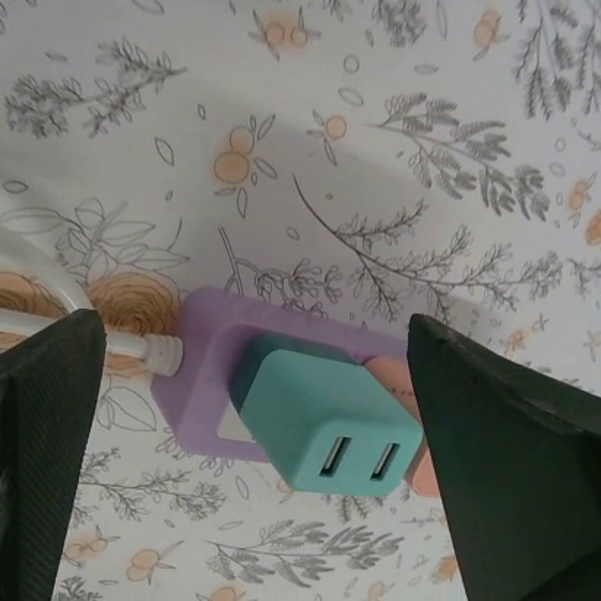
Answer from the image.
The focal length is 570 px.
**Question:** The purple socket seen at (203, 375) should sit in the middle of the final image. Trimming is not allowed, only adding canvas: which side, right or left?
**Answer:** Left.

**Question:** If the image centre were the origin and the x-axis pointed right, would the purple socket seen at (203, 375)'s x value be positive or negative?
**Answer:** Negative.

